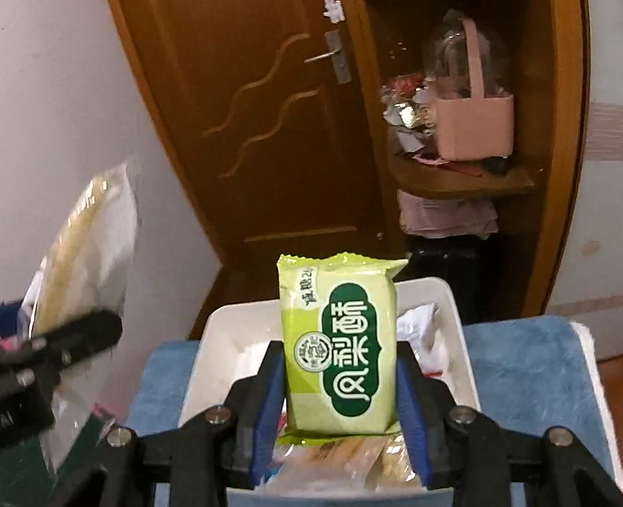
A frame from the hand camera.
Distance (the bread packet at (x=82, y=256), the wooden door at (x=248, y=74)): 115 cm.
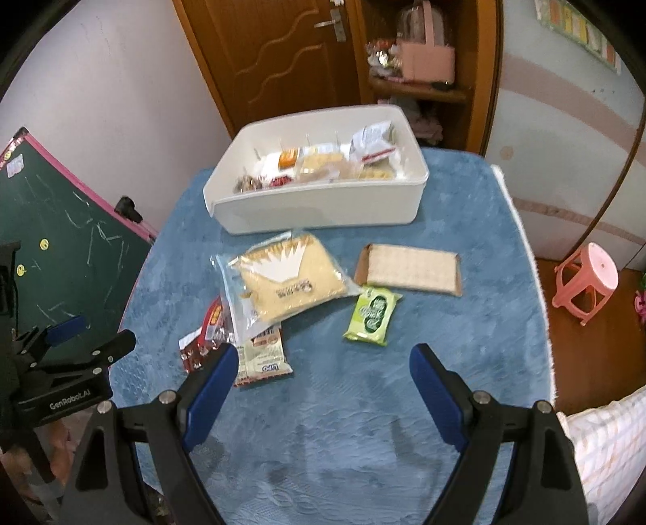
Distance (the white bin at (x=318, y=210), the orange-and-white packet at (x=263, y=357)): 19 cm.
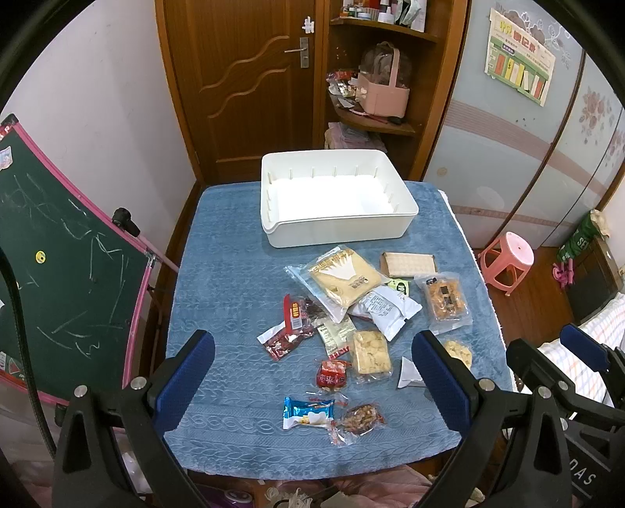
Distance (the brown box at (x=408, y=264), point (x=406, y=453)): 39 cm.
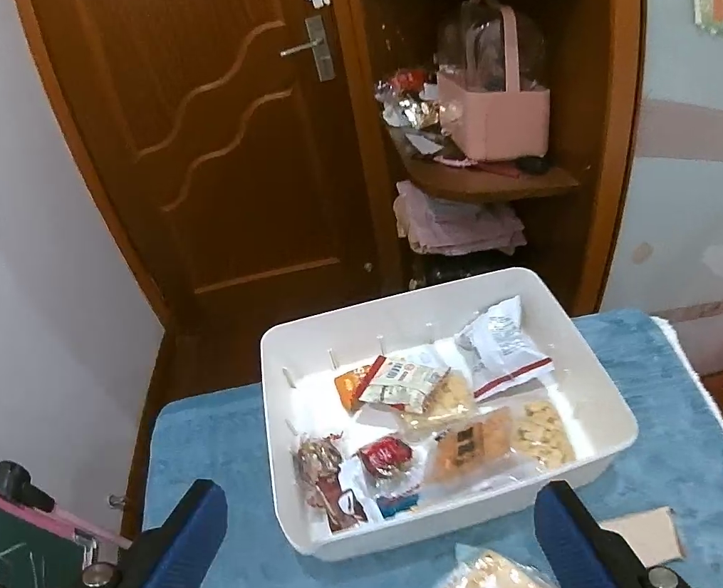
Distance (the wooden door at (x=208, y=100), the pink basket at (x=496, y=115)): 79 cm.
